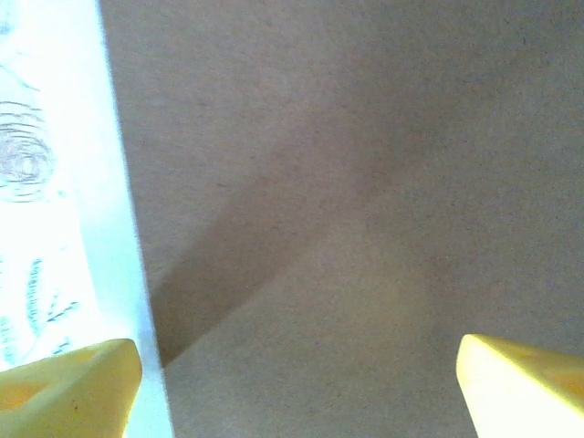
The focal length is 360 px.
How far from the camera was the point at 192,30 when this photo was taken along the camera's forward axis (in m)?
0.088

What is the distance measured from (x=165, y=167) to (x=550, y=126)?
11.5 centimetres

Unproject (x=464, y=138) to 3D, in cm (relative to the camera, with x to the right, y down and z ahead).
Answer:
(5.1, -2.4, 10.6)

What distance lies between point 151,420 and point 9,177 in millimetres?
88

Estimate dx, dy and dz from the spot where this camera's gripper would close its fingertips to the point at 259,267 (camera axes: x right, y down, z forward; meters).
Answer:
(-0.012, -0.021, 0.014)

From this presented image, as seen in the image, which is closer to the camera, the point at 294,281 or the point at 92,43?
the point at 92,43

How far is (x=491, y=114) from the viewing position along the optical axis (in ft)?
0.345

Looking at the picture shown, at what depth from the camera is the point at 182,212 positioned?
10.0cm

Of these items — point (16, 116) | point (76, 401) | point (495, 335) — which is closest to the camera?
point (76, 401)

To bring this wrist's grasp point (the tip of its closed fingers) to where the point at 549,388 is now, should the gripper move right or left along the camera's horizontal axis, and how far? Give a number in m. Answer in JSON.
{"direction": "right", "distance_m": 0.045}

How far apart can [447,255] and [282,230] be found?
2.18 inches

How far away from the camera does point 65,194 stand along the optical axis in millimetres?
97

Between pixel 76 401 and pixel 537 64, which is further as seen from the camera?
pixel 537 64

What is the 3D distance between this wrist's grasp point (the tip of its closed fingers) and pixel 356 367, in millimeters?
39

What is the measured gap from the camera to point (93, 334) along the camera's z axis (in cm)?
10.9

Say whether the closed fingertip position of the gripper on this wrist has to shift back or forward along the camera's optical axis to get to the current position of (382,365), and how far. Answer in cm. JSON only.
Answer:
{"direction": "forward", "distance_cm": 3.1}

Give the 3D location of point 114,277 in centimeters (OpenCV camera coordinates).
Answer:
(-5.3, 1.7, 10.5)

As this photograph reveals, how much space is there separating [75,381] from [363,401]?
96 millimetres

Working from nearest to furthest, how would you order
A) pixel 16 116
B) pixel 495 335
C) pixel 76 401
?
pixel 76 401
pixel 16 116
pixel 495 335

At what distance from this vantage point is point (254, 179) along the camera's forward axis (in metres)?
0.100

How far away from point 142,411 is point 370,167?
0.109m

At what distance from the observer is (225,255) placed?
105 mm

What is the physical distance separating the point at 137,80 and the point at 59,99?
0.068 feet

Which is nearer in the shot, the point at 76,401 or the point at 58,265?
the point at 76,401

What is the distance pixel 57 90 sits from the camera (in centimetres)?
8.9

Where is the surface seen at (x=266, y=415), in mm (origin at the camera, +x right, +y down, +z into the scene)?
(-10, 69, 124)

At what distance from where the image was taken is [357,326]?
0.389 feet
